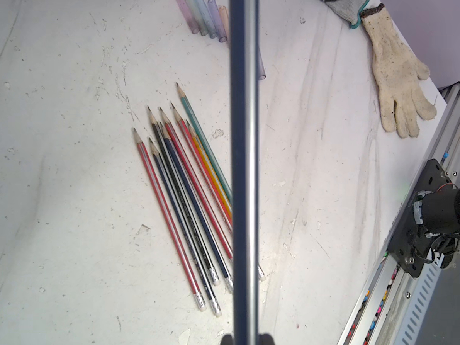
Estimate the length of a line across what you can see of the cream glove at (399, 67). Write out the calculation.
Actual size ≈ 20.5 cm
Edge pixels: (388, 14), (413, 136)
Size in the image = √((413 - 388)² + (136 - 14)²) = 125 px
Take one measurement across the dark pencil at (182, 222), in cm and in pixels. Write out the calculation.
Actual size ≈ 18.6 cm
Edge pixels: (150, 139), (219, 316)
Size in the image = √((219 - 150)² + (316 - 139)²) = 190 px
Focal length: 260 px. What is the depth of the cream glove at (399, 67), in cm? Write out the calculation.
Distance from the camera = focal length × actual size / size in the image = 260 × 20.5 / 125 = 42.6 cm
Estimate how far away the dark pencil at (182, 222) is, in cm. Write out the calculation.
Distance from the camera = focal length × actual size / size in the image = 260 × 18.6 / 190 = 25.5 cm
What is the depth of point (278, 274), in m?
0.31
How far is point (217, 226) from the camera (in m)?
0.28
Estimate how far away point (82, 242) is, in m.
0.23
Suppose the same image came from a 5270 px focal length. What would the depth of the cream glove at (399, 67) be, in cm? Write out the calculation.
Distance from the camera = focal length × actual size / size in the image = 5270 × 20.5 / 125 = 864.3 cm
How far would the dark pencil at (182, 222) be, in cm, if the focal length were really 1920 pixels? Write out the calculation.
Distance from the camera = focal length × actual size / size in the image = 1920 × 18.6 / 190 = 188.0 cm
